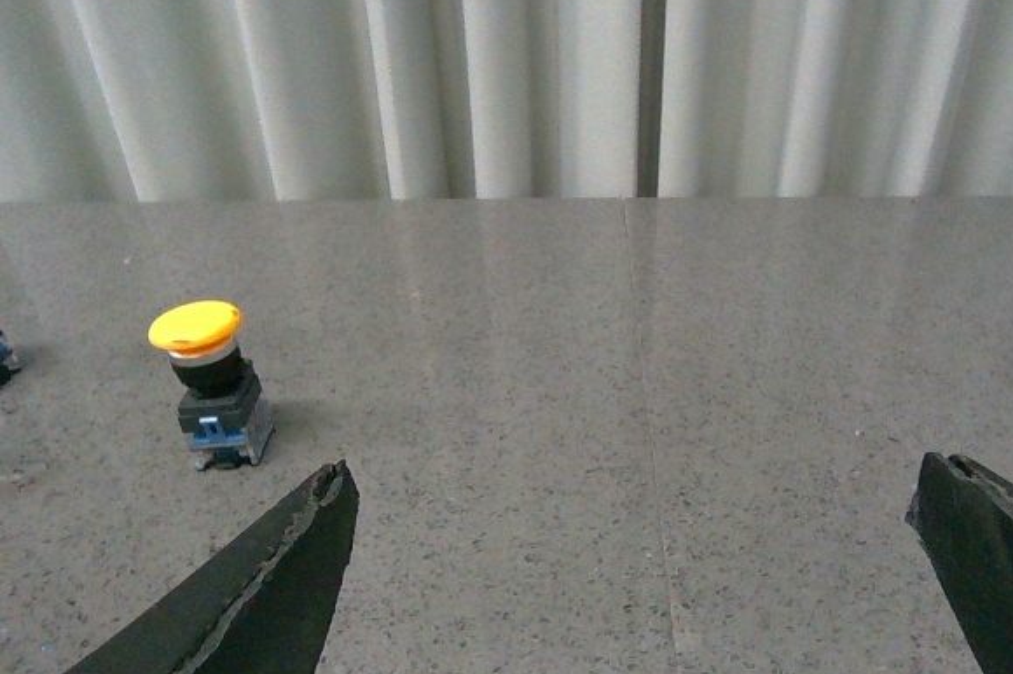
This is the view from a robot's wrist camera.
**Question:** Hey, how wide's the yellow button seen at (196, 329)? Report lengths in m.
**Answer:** Just about 0.037 meters.

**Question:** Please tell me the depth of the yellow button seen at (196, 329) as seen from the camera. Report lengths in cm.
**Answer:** The depth is 30.9 centimeters.

